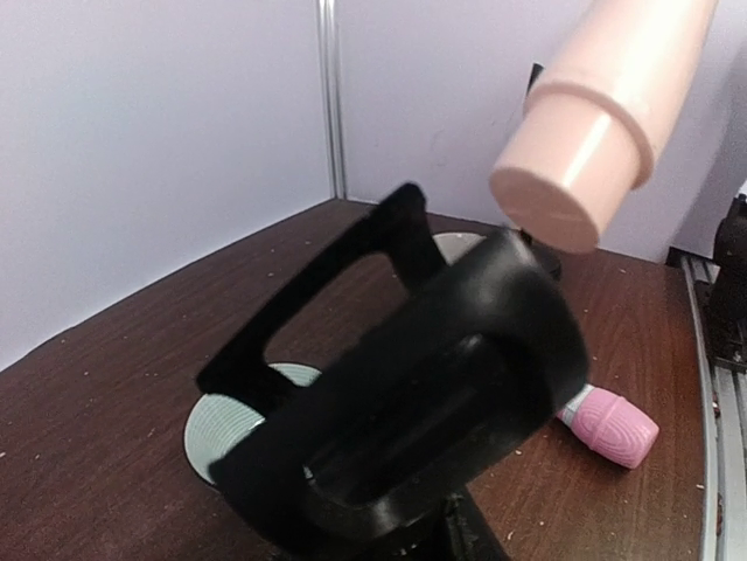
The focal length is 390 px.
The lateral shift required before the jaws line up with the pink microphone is 15.2 centimeters right.
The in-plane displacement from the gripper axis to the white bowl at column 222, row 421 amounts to 11.4 centimeters left and 9.6 centimeters down.
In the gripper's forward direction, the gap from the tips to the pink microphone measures 11.5 centimeters.
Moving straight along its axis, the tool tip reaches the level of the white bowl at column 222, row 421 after 12.4 centimeters.
